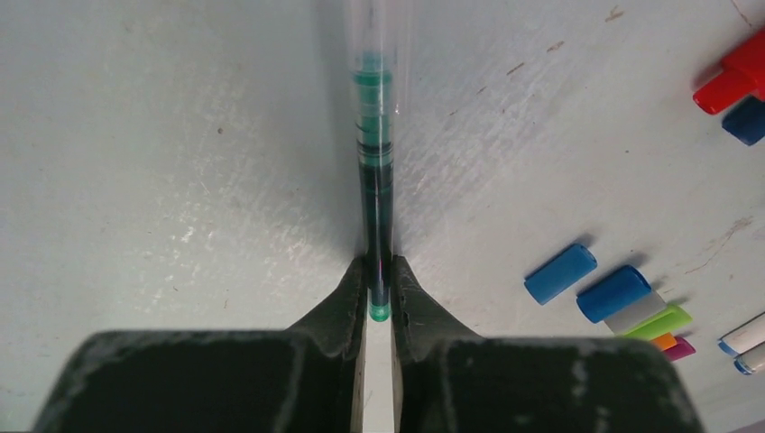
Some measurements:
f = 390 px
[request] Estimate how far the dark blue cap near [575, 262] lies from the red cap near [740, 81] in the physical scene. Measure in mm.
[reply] 82
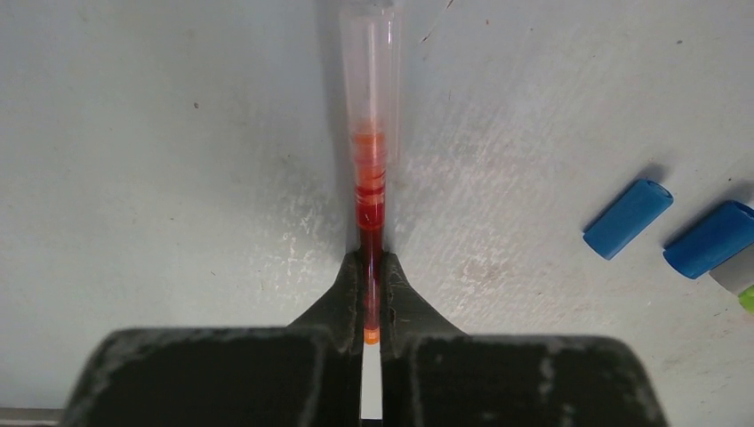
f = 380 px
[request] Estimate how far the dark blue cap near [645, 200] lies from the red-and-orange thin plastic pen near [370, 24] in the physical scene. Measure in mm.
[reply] 108
